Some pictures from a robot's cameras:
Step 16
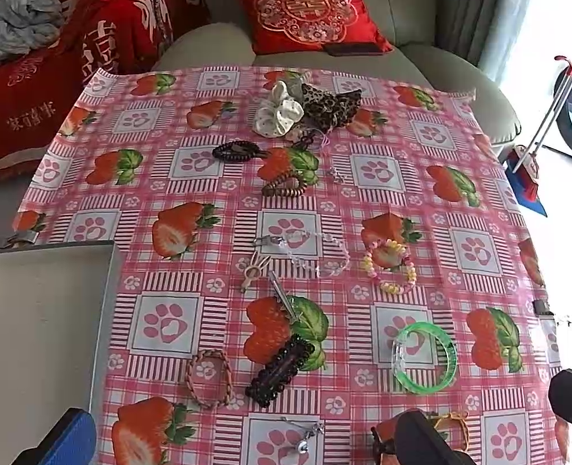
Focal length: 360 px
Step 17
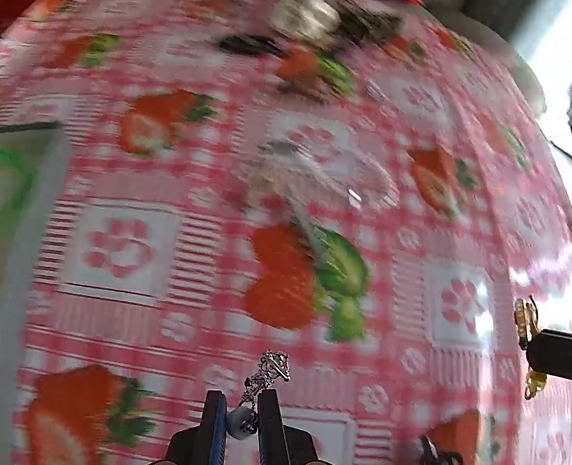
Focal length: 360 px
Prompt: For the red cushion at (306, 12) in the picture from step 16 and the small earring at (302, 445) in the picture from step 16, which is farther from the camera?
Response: red cushion

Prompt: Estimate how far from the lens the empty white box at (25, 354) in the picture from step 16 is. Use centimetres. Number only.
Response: 30.1

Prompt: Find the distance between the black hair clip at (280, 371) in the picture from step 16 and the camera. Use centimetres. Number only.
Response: 31.6

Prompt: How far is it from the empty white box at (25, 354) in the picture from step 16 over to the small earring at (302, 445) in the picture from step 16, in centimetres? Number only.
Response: 31.4

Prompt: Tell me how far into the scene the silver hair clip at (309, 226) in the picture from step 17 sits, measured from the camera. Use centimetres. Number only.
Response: 24.4

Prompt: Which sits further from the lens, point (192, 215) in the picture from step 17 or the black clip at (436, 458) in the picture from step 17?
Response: point (192, 215) in the picture from step 17

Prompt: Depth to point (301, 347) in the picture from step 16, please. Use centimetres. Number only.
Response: 33.7

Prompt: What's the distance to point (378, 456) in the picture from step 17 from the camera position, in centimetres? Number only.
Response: 18.5

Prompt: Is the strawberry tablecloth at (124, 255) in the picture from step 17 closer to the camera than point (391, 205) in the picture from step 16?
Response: Yep

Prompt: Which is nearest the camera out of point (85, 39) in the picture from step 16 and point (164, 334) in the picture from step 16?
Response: point (164, 334) in the picture from step 16

